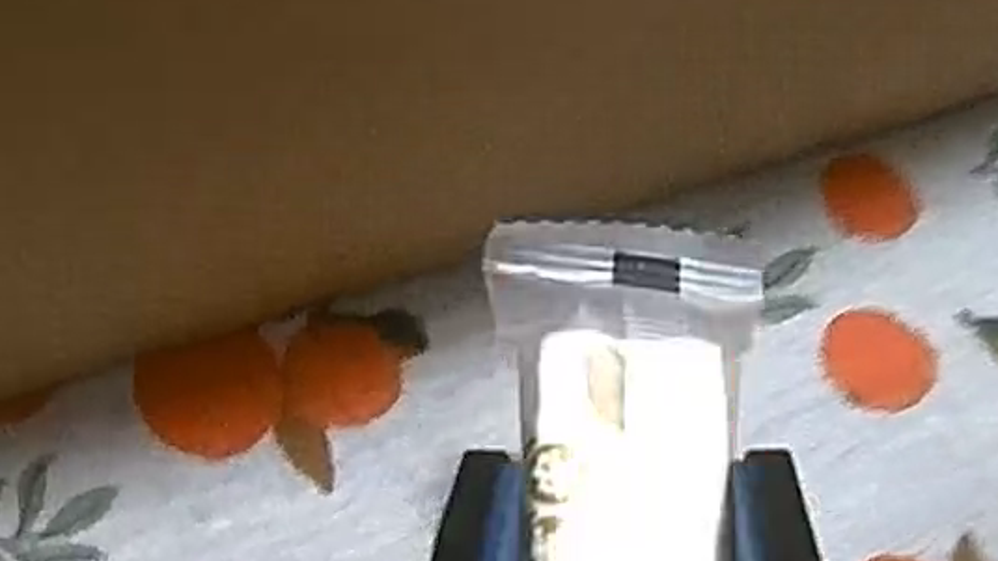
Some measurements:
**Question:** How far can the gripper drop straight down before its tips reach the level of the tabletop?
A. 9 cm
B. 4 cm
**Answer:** B

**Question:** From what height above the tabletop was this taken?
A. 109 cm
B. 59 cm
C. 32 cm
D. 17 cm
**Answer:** D

